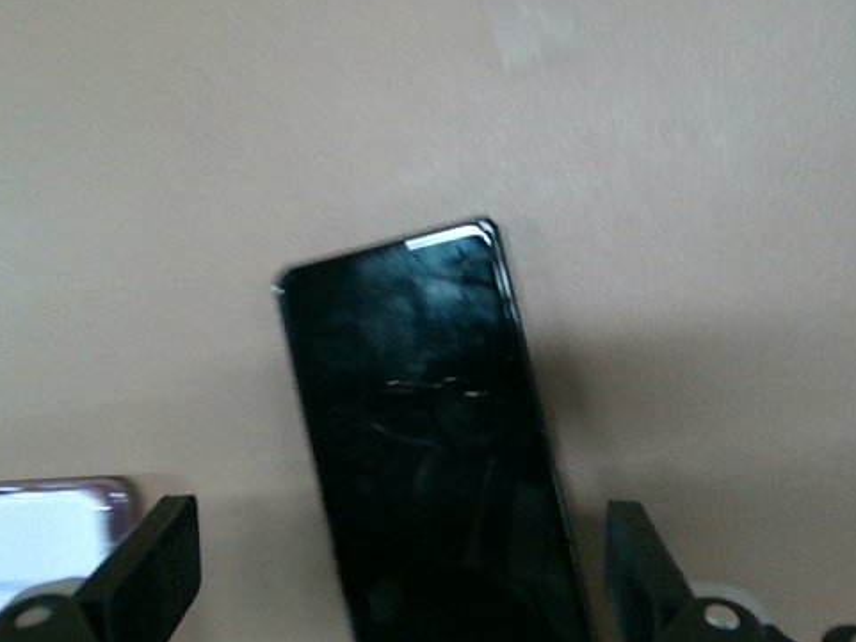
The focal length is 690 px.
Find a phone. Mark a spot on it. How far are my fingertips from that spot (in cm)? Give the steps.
Where the fingertips would meet: pixel (403, 515), depth ≈ 16.4 cm
Phone: pixel (447, 518), depth ≈ 20.0 cm
Ahead = object depth - fingertip depth = 20.0 - 16.4 = 3.6 cm
Right of the fingertips ≈ 1.1 cm
Down from the fingertips ≈ 1.4 cm
Distance = √(ahead² + right² + down²) = √(3.6² + 1.1² + 1.4²) = 4.0 cm
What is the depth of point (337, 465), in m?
0.205
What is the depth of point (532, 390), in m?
0.196
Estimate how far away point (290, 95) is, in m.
0.217
